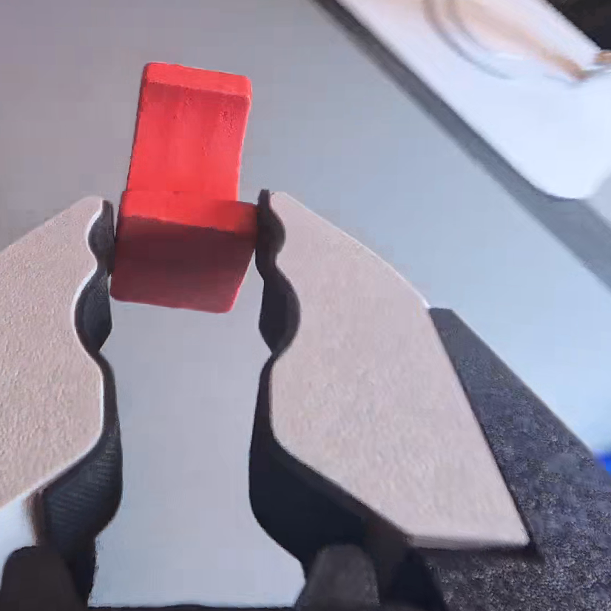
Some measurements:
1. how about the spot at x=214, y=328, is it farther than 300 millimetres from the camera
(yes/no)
no
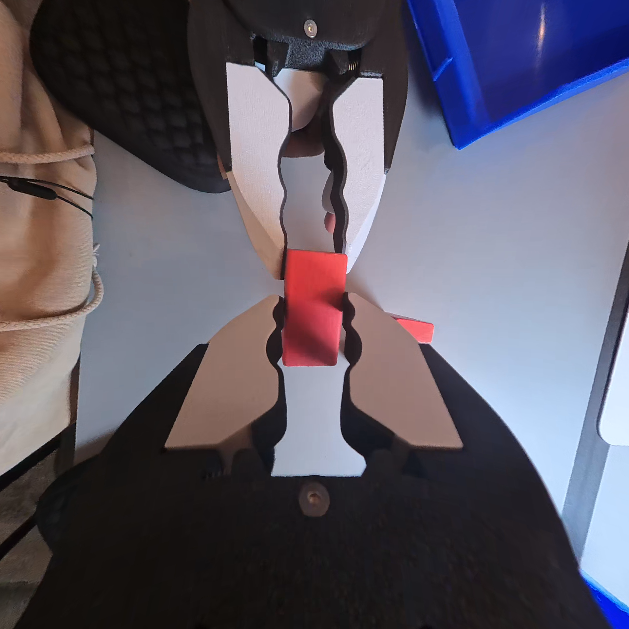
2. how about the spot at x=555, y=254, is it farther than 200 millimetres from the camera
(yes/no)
yes
